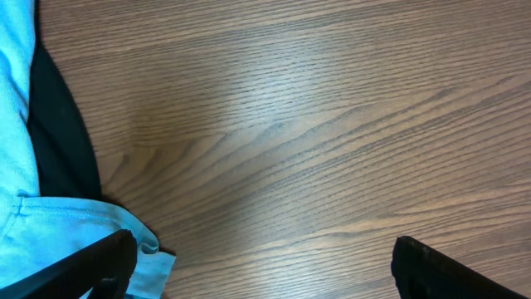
if the hand moves 200 mm straight ahead, does it still fall short of the blue garment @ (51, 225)
(Y/N) Answer: N
How far should the hand move laterally to line up with the blue garment? Answer: 177 mm left
